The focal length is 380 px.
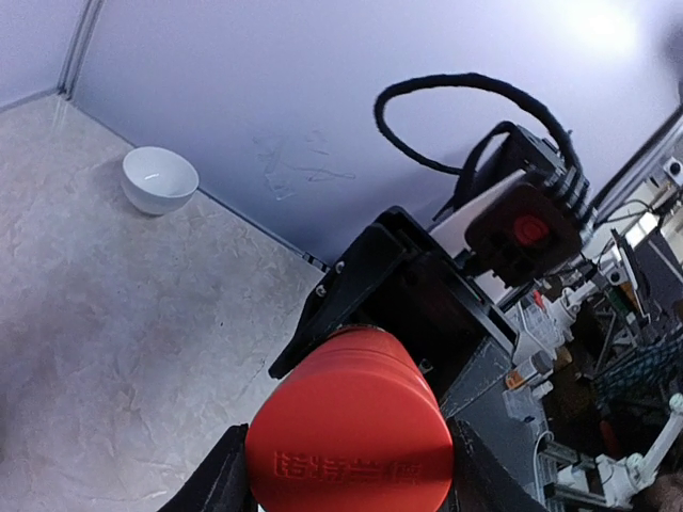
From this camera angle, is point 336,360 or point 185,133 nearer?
point 336,360

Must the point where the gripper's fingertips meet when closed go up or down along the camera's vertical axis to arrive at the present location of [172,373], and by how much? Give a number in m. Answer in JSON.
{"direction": "down", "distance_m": 0.078}

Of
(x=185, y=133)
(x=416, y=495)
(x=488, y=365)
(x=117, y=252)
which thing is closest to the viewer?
(x=416, y=495)

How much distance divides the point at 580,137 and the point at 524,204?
589 millimetres

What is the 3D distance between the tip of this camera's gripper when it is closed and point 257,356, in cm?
39.2

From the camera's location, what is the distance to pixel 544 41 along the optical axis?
0.477 m

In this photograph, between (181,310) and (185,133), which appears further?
(185,133)

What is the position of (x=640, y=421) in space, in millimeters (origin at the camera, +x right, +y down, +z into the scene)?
(2362, 1309, 2128)

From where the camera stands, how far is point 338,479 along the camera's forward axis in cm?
7.8

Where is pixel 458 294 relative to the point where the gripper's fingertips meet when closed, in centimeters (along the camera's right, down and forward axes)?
(5.3, -3.3, 7.7)

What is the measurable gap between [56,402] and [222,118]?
1.752 ft

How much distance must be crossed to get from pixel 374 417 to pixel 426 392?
0.053 feet

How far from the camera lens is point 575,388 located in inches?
103.80

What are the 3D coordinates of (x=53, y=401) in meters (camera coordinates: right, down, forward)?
(-0.276, 0.138, 0.267)

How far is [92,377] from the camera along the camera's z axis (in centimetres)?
31.0

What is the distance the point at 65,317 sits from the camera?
0.331 metres

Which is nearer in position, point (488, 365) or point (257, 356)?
point (488, 365)

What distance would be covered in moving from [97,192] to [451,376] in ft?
1.767

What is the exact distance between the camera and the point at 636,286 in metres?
0.528

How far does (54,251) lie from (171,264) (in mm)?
163

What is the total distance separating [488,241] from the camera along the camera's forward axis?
14.6 cm

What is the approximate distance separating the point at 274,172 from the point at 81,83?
1.586 ft

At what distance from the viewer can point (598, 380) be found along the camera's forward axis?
253.5 cm

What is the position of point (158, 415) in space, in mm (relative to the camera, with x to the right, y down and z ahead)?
(-189, 162, 331)

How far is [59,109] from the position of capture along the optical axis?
1.703ft

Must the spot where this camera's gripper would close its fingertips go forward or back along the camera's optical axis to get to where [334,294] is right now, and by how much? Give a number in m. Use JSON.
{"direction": "forward", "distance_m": 0.059}

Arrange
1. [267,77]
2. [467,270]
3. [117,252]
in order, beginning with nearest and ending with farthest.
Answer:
[467,270] → [117,252] → [267,77]
